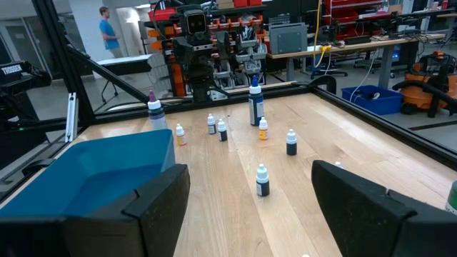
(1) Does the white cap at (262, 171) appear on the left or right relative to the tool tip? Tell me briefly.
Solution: The lateral correction needed for the white cap at (262, 171) is to the right.
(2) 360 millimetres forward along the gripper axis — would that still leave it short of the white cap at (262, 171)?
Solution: no
